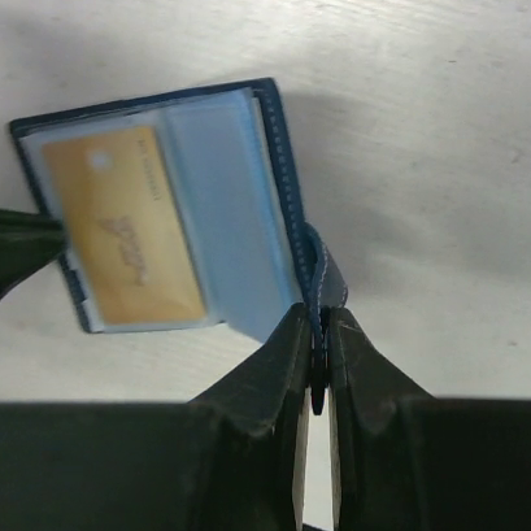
Q1. I want to know how far the card at (108, 175) is from the camera.
A1. approx. 8.2 inches

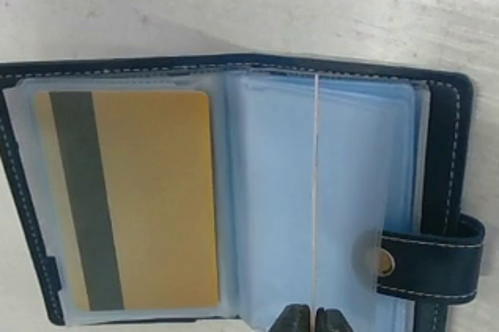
Q2. I want to know how far the wallet at (199, 188) is from the camera.
A2. approx. 8.2 inches

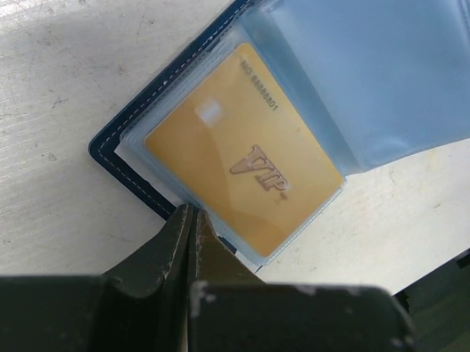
Q3. I want to know how far the card holder at (367, 48) is from the camera.
A3. approx. 5.1 inches

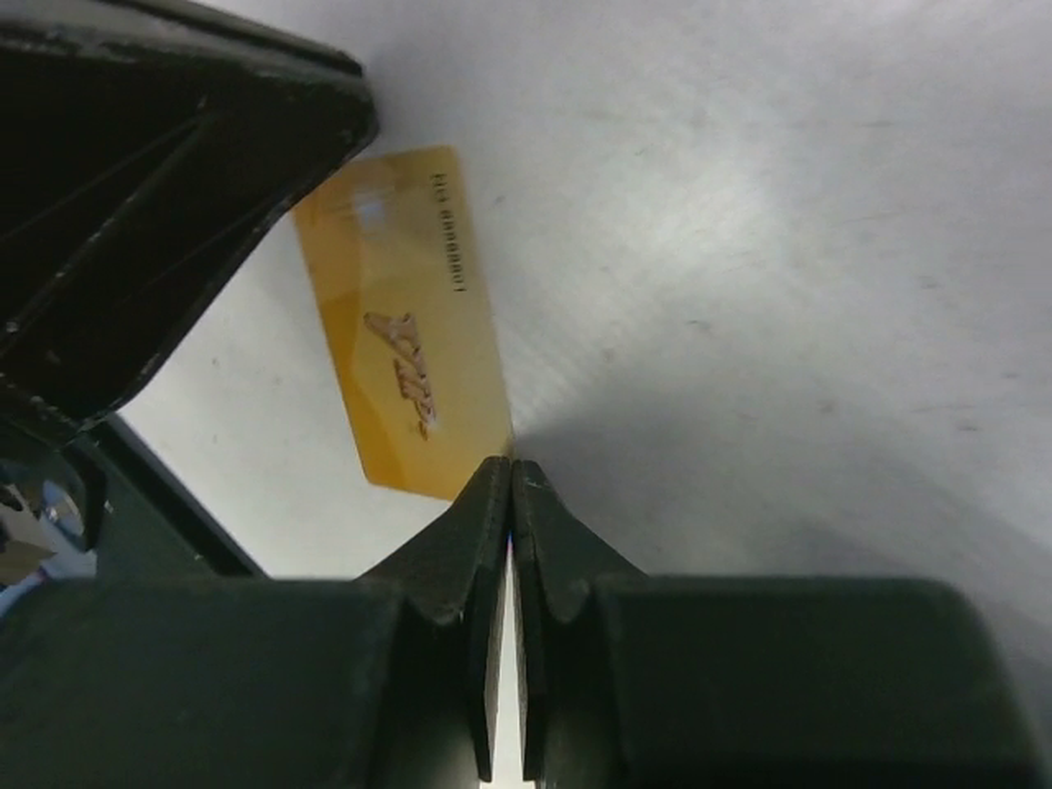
Q4. I want to know how far the tan-gold credit card at (385, 229) is from the camera.
A4. approx. 5.7 inches

